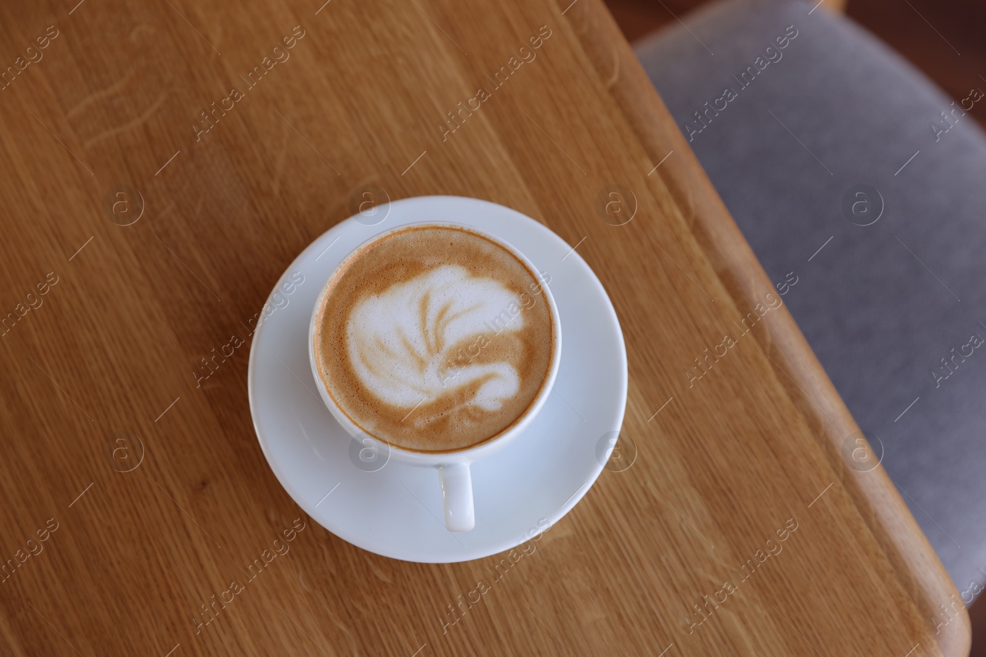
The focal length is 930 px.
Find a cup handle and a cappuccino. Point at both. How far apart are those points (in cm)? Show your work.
Cup handle: at (456, 497), depth ≈ 34.1 cm
Cappuccino: at (434, 339), depth ≈ 35.8 cm
Offset across the image ≈ 5.8 cm
Depth offset = 35.8 − 34.1 = 1.7 cm
Total distance = √(offset across the image² + depth offset²) = √(5.8² + 1.7²) = 6.0 cm
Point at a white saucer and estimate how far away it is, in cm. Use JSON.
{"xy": [410, 489], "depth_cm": 36.6}
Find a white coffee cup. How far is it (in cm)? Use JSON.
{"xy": [460, 458], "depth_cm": 34.8}
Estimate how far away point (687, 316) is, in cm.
40.2
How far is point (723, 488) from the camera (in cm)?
39.4
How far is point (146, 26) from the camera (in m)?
0.411
